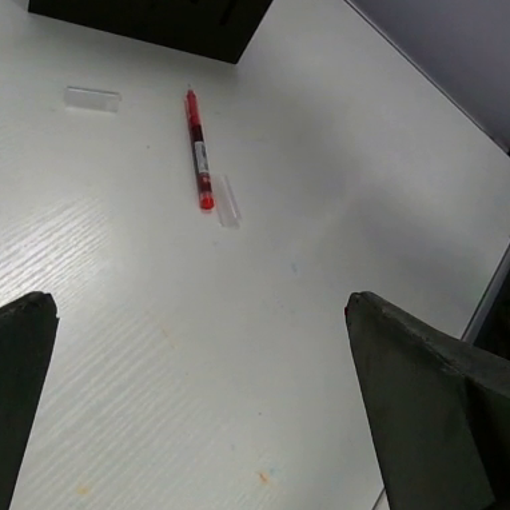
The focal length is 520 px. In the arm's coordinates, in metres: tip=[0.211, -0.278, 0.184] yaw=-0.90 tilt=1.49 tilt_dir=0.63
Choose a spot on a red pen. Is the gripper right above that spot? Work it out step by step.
Red pen: pixel (196, 134)
Where the gripper would land: (88, 441)
Gap right in the picture: about 0.052 m
Gap up in the picture: about 0.238 m
Picture right, in the arm's axes = (cos(yaw), sin(yaw)) = (cos(-0.90), sin(-0.90)) = (0.622, -0.783)
Picture up, in the arm's axes = (-sin(yaw), cos(yaw)) = (0.783, 0.622)
Move = gap right * picture right + gap up * picture up = 0.052 * (0.622, -0.783) + 0.238 * (0.783, 0.622) = (0.219, 0.107) m
New position = tip + move = (0.211, -0.278) + (0.219, 0.107) = (0.430, -0.171) m
Length of the move = sqrt(0.219^2 + 0.107^2) = 0.244 m
Lined up (within 0.02 m)? 0.244 >= 0.02, so no
